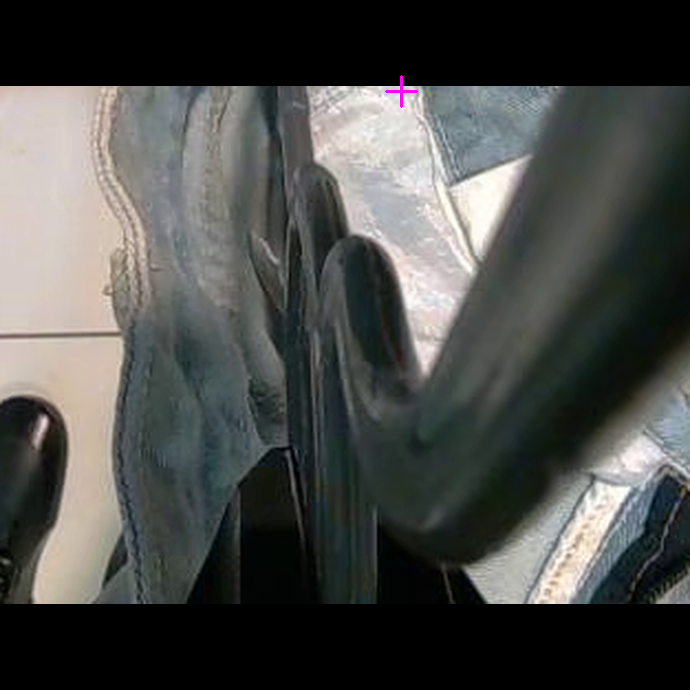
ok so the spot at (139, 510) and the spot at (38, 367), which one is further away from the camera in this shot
I'd go with the spot at (38, 367).

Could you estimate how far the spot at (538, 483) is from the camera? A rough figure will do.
Estimated at 7 cm.

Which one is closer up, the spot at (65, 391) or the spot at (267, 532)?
The closer one is the spot at (267, 532).

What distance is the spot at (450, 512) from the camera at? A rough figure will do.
That's 7 cm.

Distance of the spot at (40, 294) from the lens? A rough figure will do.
Roughly 62 cm.

